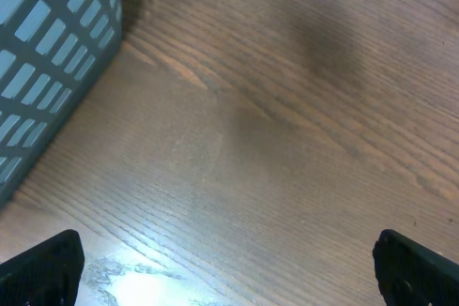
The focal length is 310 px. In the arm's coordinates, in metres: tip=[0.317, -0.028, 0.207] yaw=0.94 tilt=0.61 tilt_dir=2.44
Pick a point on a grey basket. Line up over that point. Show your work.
Grey basket: pixel (22, 27)
Where the gripper would land: (212, 206)
Error right in the picture ≈ -0.116 m
Error up in the picture ≈ 0.110 m
Picture right, in the arm's axes = (cos(yaw), sin(yaw)) = (cos(0.94), sin(0.94)) = (0.590, 0.808)
Picture up, in the arm's axes = (-sin(yaw), cos(yaw)) = (-0.808, 0.590)
Move = error right × picture right + error up × picture up = -0.116 × (0.590, 0.808) + 0.110 × (-0.808, 0.590) = (-0.157, -0.029) m
Goal = tip + move = (0.317, -0.028) + (-0.157, -0.029) = (0.160, -0.057) m
Length of the move = √((-0.157)² + (-0.029)²) = 0.160 m
Lined up before moving (within 0.02 m)? 0.160 ≥ 0.02, so no
